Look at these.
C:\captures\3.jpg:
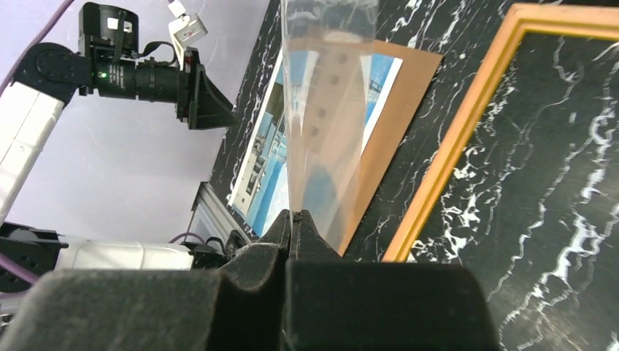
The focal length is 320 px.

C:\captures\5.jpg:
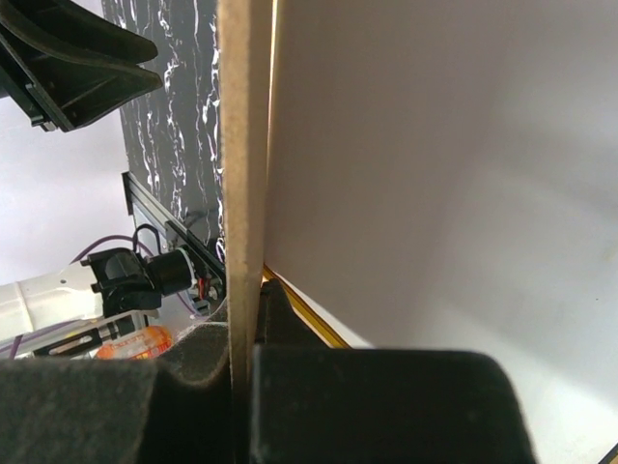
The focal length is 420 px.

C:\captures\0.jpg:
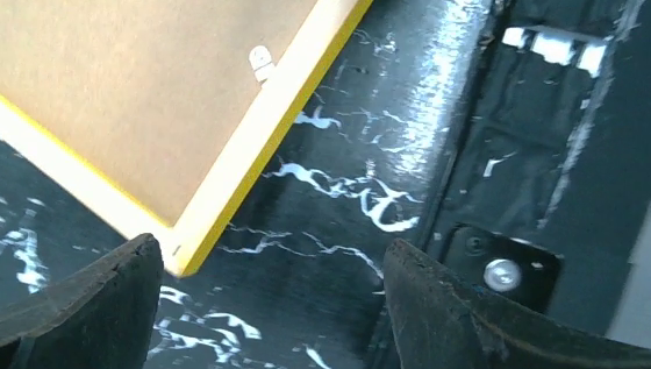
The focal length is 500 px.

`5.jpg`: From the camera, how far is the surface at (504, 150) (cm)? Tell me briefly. About 21 cm from the camera.
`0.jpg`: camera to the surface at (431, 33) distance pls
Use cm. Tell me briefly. Maybe 31 cm.
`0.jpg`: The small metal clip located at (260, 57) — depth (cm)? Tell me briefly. Maybe 24 cm.
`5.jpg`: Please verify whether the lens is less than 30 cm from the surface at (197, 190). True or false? false
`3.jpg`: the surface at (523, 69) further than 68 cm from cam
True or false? false
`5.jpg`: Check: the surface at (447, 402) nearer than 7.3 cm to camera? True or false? true
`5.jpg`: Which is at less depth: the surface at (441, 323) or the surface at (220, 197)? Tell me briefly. The surface at (441, 323) is closer to the camera.
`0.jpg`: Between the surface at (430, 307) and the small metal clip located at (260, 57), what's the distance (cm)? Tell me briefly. Approximately 16 cm.
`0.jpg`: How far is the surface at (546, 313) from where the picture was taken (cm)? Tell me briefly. The depth is 32 cm.
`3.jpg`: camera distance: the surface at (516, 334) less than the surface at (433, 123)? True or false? true
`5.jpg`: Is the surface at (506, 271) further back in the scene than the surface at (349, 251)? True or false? false
